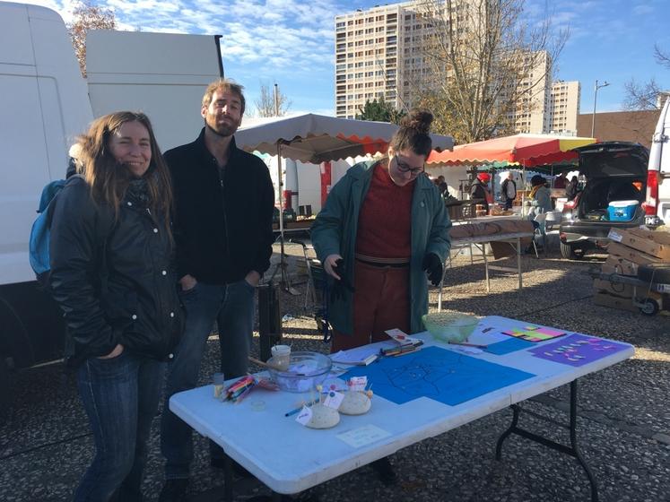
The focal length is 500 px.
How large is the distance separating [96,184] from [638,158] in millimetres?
9361

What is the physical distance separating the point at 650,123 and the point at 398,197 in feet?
141

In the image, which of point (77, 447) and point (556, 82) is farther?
point (556, 82)

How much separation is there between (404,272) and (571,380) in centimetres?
95

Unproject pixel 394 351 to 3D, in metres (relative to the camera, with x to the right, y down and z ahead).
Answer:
(0.26, 0.45, 2.19)

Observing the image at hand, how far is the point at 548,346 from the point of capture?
2322 millimetres

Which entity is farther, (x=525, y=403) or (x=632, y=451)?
(x=525, y=403)

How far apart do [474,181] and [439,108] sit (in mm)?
3905

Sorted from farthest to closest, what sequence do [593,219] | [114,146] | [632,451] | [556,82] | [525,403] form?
[556,82]
[593,219]
[525,403]
[632,451]
[114,146]

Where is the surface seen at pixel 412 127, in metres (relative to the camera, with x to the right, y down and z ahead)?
(0.37, -0.60, 2.40)

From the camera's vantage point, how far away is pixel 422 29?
20359mm

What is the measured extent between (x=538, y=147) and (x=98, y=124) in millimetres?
8193

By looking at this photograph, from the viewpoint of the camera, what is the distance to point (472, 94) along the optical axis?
16.9m

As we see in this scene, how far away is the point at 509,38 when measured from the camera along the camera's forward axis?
1664 centimetres

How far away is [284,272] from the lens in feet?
22.6

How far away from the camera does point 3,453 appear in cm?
296

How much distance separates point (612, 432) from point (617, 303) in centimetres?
337

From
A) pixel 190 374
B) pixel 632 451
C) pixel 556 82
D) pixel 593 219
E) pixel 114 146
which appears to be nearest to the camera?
pixel 114 146

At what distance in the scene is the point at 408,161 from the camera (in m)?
2.40

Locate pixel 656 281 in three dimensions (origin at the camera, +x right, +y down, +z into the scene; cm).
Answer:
(346, 33, 533)

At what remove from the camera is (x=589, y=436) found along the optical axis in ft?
9.94

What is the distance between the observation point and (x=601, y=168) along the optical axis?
9.28 meters
